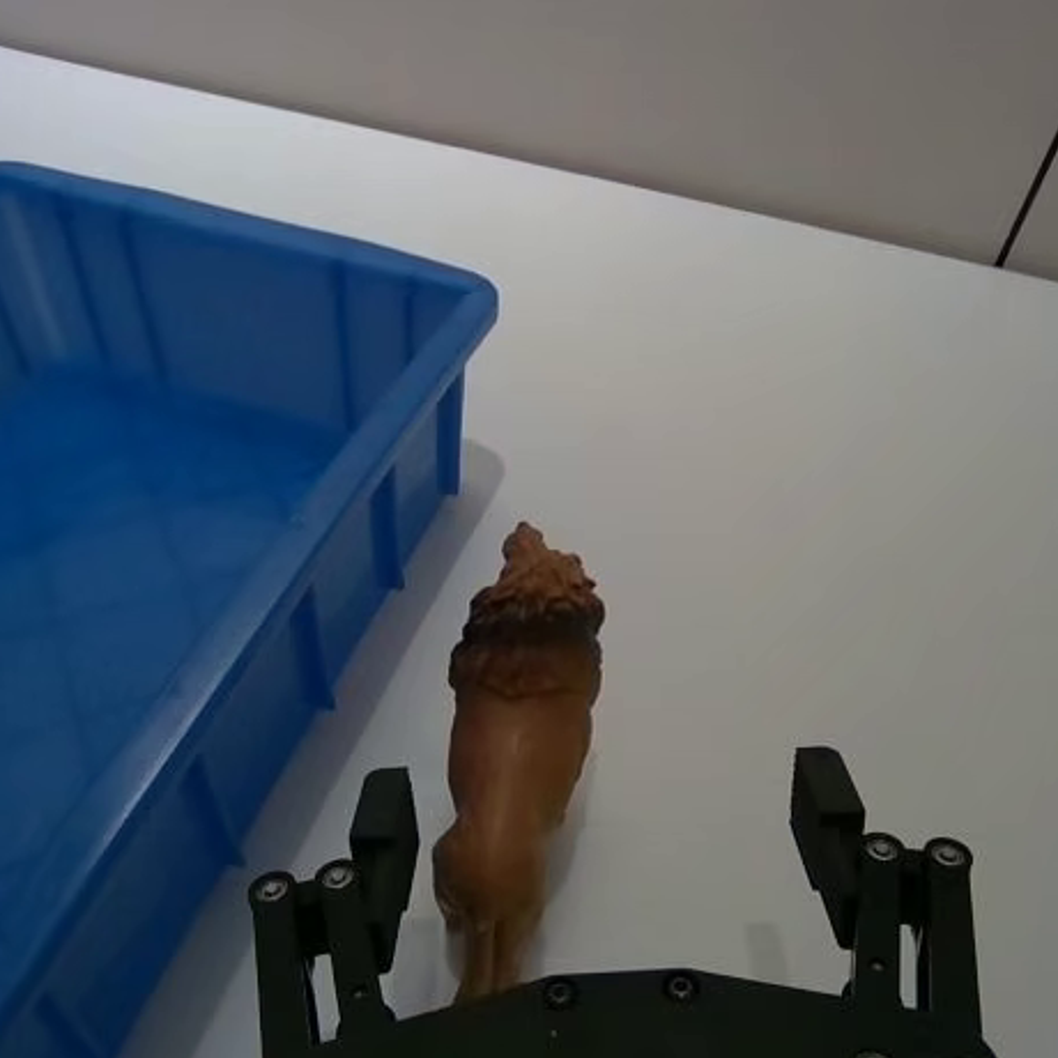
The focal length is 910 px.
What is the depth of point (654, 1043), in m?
0.103
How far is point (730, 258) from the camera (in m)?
0.451
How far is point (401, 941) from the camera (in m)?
0.214
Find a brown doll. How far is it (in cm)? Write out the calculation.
Pixel: (520, 714)
Edges: (450, 756), (583, 768)
Apparent size = √((583 − 450)² + (768 − 756)²) = 134 px
Actual size ≈ 2.9 cm
Distance = focal length × actual size / apparent size = 910 × 2.9 / 134 = 19.7 cm
